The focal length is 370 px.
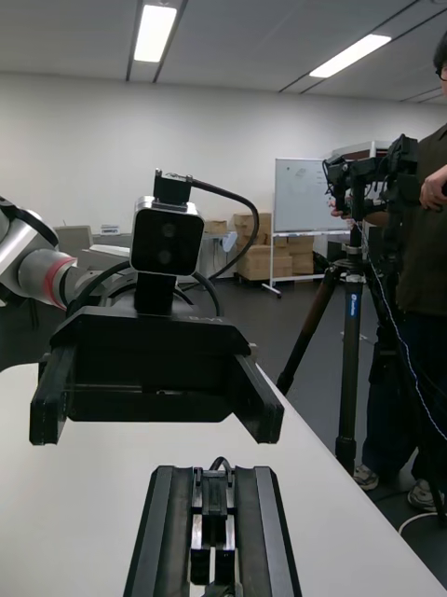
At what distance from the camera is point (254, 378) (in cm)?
19.8

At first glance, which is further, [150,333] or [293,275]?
[293,275]

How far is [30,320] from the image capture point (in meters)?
3.905

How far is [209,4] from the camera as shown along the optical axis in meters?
3.190

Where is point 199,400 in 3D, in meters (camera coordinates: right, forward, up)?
(-0.011, 0.227, -0.062)

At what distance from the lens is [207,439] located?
729 millimetres

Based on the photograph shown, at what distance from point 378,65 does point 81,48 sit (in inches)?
139.44

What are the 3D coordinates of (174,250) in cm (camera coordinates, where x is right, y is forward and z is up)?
(-2.7, 22.5, 3.0)

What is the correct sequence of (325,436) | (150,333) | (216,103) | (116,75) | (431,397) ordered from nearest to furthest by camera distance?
1. (150,333)
2. (431,397)
3. (325,436)
4. (116,75)
5. (216,103)

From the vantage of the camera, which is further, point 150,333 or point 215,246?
point 215,246

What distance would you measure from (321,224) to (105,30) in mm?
3266

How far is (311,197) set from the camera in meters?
4.754

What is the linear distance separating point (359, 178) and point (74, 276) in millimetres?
790

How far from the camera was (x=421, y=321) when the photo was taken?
1328 millimetres

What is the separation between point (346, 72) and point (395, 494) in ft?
16.437

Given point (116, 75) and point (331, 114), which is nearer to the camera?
point (116, 75)

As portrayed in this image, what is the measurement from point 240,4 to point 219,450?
3.829 meters

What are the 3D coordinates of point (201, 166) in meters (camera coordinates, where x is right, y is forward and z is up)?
(-0.235, 5.154, 1.874)

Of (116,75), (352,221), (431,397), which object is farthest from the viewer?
(116,75)

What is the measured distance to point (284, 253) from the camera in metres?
5.183

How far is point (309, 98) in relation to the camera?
17.778 ft

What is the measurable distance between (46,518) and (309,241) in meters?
5.111

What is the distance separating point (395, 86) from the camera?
5182mm
